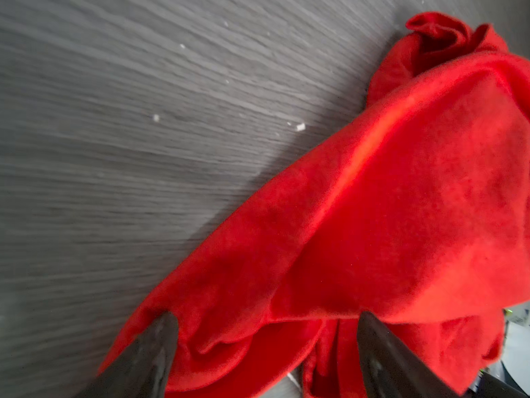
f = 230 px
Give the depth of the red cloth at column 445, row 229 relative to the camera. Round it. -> 0.11m
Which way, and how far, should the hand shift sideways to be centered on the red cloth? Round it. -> 0.09m right
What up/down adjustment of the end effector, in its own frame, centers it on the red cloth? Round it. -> 0.03m up
